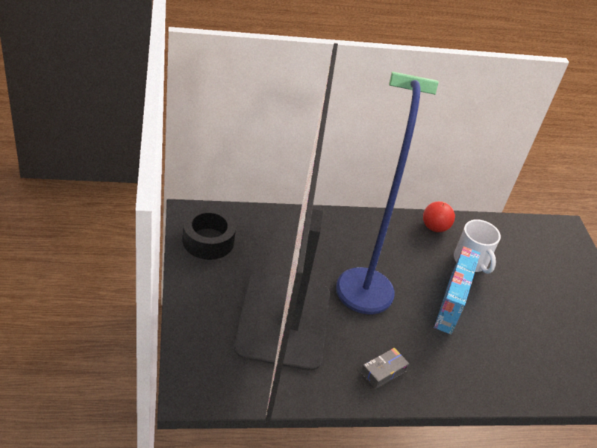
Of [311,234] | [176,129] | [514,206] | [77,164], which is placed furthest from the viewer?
[514,206]

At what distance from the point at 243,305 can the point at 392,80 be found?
1.728 ft

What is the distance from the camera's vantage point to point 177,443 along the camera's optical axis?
212.2 cm

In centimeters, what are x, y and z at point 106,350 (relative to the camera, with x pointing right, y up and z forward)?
(-59.4, -39.1, 231.5)

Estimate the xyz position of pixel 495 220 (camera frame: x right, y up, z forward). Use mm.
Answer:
(474, 8, 1804)

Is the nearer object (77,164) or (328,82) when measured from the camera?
(328,82)

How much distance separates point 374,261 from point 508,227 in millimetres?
462

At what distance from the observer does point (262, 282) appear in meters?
1.538

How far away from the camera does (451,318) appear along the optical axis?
4.901ft

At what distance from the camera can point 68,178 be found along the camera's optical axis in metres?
2.837

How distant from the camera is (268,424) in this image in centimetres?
120.2

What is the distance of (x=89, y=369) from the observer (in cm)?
225.6

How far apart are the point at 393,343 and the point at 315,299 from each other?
7.06 inches

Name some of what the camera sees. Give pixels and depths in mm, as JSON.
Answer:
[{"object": "box", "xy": [457, 290], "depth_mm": 1484}]

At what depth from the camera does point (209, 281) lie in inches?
60.32

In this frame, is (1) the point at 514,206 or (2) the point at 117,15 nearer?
(2) the point at 117,15

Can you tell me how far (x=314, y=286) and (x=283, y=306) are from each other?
9.0 centimetres

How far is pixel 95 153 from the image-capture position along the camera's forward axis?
2767mm
